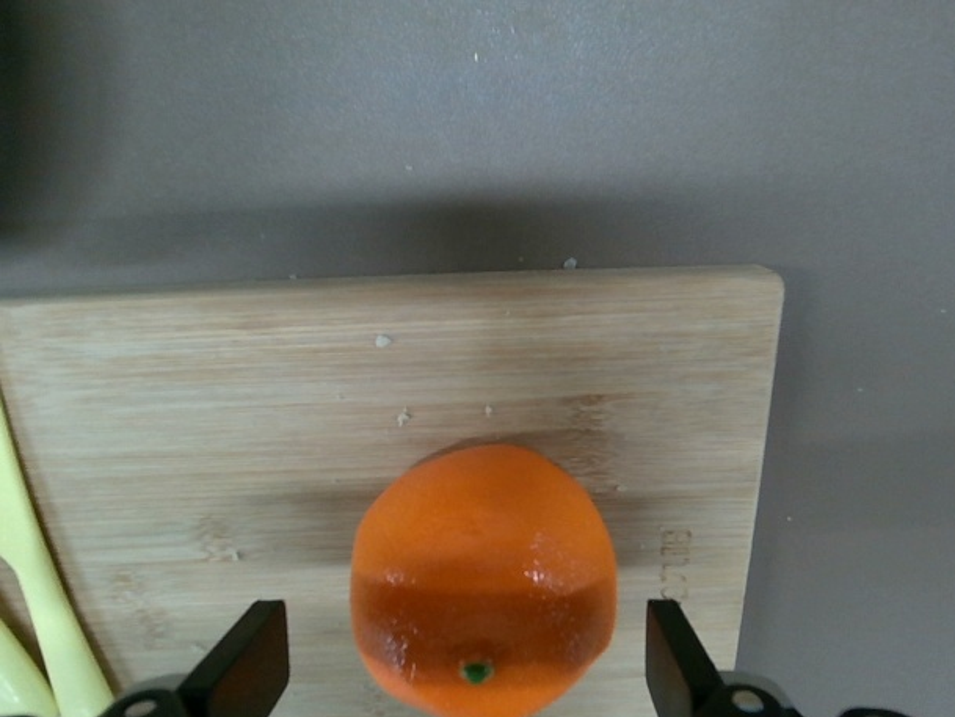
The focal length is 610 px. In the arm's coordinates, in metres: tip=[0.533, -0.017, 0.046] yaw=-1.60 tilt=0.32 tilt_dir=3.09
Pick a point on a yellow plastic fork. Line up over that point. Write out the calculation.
Yellow plastic fork: pixel (82, 691)
Spot straight below the gripper: (468, 613)
Error right in the image ~ -0.143 m
Error up in the image ~ -0.063 m
Image right, in the arm's axes = (cos(yaw), sin(yaw)) = (cos(-1.60), sin(-1.60)) = (-0.029, -1.000)
Image up, in the arm's axes = (-sin(yaw), cos(yaw)) = (1.000, -0.029)
Move = error right * image right + error up * image up = -0.143 * (-0.029, -1.000) + (-0.063) * (1.000, -0.029) = (-0.059, 0.145) m
Goal = tip + move = (0.533, -0.017) + (-0.059, 0.145) = (0.474, 0.128) m
Distance to move = sqrt((-0.059)**2 + 0.145**2) = 0.157 m
Lined up before the move (within 0.02 m)? 0.157 >= 0.02, so no
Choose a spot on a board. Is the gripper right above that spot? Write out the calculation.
Board: pixel (210, 435)
Spot straight below the gripper: (468, 613)
Error right in the image ~ -0.080 m
Error up in the image ~ 0.036 m
Image right, in the arm's axes = (cos(yaw), sin(yaw)) = (cos(-1.60), sin(-1.60)) = (-0.029, -1.000)
Image up, in the arm's axes = (-sin(yaw), cos(yaw)) = (1.000, -0.029)
Move = error right * image right + error up * image up = -0.080 * (-0.029, -1.000) + 0.036 * (1.000, -0.029) = (0.038, 0.079) m
Goal = tip + move = (0.533, -0.017) + (0.038, 0.079) = (0.571, 0.062) m
Distance to move = sqrt(0.038**2 + 0.079**2) = 0.088 m
Lined up (within 0.02 m)? 0.088 >= 0.02, so no
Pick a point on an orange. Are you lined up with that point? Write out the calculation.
Orange: pixel (486, 564)
Spot straight below the gripper: (468, 613)
Error right in the image ~ 0.006 m
Error up in the image ~ 0.026 m
Image right, in the arm's axes = (cos(yaw), sin(yaw)) = (cos(-1.60), sin(-1.60)) = (-0.029, -1.000)
Image up, in the arm's axes = (-sin(yaw), cos(yaw)) = (1.000, -0.029)
Move = error right * image right + error up * image up = 0.006 * (-0.029, -1.000) + 0.026 * (1.000, -0.029) = (0.026, -0.007) m
Goal = tip + move = (0.533, -0.017) + (0.026, -0.007) = (0.559, -0.024) m
Distance to move = sqrt(0.026**2 + (-0.007)**2) = 0.027 m
Lined up (within 0.02 m)? 0.027 >= 0.02, so no
